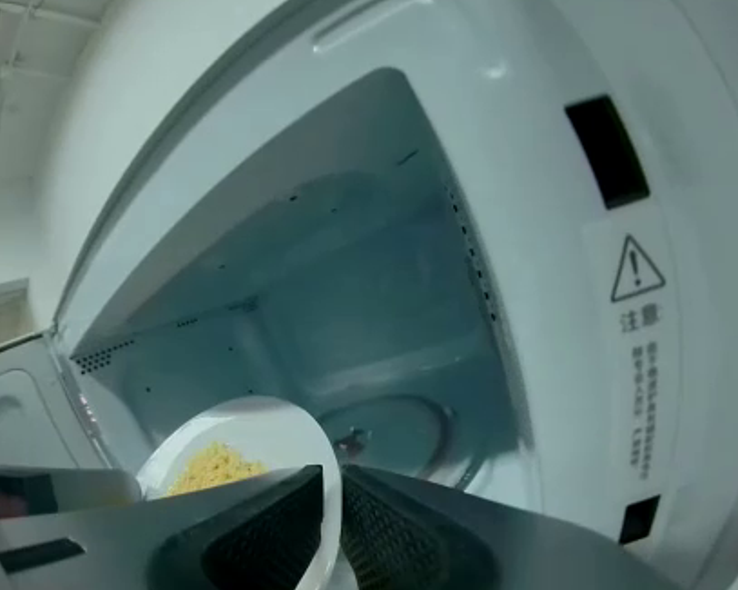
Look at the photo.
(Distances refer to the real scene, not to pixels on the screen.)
> how far is it the spot at column 281, row 418 to the spot at column 358, row 278
Roughly is fine. Write numbers in words.
nine inches
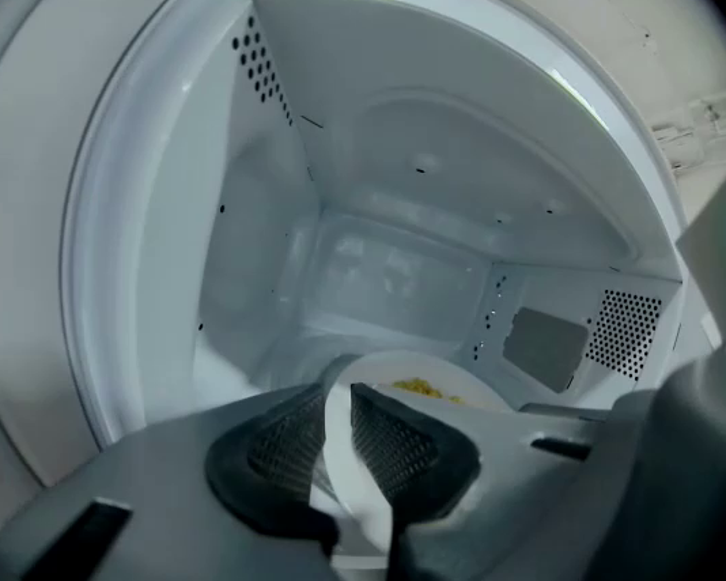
> how far is it the spot at column 297, row 264 to the white plate at column 374, row 376
Roughly is fine. Write numbers in words.
seven inches
